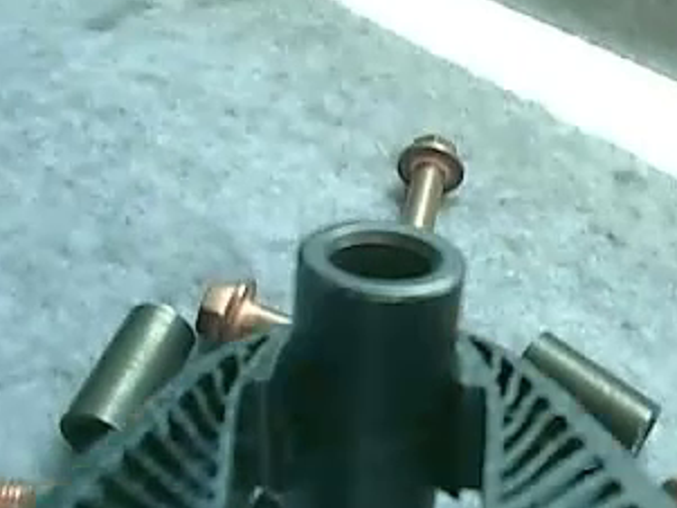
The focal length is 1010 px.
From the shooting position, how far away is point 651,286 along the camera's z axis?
294 mm

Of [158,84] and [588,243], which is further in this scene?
[158,84]

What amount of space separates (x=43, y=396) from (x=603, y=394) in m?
0.134

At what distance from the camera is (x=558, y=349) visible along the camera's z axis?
10.01 inches

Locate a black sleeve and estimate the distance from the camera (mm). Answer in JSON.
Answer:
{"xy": [363, 376], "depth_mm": 109}

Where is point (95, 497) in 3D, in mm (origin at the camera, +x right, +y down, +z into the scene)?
(-21, 21, 95)

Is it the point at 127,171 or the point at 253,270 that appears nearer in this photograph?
the point at 253,270

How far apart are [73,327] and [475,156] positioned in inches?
5.42

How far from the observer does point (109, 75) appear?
1.125 ft

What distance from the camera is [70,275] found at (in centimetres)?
27.9

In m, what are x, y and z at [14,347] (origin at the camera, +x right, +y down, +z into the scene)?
(-0.079, 0.022, 0.262)

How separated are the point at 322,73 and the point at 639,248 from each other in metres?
0.127

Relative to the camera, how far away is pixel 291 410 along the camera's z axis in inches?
4.57

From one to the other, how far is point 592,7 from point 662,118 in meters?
0.073

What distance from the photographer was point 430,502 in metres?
0.120

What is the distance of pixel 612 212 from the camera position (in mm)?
316

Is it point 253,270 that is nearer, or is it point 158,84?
point 253,270

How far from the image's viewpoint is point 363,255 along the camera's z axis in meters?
0.118
